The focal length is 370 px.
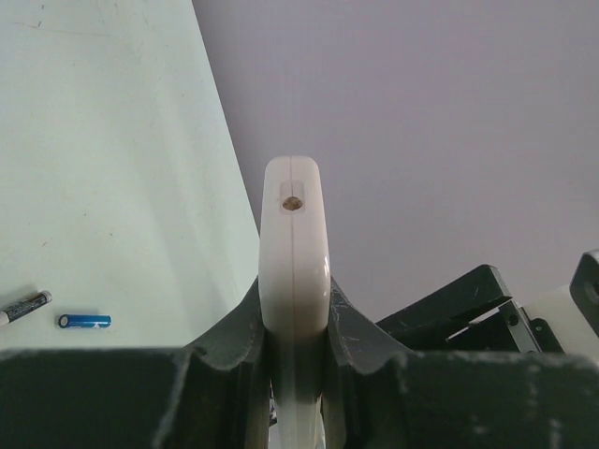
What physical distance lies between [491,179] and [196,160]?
534 mm

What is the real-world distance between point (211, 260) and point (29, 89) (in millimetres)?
300

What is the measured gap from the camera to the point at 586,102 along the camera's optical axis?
0.61 metres

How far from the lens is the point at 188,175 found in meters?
0.50

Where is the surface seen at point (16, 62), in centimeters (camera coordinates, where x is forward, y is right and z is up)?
(27.6, -21.8, 12.6)

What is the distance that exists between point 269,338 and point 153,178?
37.6 cm

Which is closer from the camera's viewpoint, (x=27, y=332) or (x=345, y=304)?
(x=345, y=304)

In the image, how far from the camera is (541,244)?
2.340 ft

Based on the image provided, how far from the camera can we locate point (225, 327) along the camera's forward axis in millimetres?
96

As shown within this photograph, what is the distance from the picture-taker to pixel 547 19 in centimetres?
58.0

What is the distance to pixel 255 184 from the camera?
775mm

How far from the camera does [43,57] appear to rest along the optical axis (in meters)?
0.30

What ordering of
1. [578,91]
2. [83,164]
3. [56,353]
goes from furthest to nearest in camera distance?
[578,91], [83,164], [56,353]

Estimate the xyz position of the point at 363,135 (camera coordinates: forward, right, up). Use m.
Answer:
(0.704, 0.117, 0.178)

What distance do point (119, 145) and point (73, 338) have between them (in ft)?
0.63

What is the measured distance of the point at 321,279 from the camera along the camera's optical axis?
86mm

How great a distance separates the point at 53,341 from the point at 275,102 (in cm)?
56.8

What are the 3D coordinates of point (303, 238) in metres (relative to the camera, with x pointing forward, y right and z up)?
(0.090, 0.000, -0.003)

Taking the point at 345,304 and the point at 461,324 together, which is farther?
the point at 461,324

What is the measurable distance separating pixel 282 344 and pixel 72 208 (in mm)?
284

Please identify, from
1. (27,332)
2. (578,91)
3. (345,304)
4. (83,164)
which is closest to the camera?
(345,304)

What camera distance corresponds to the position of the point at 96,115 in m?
0.35
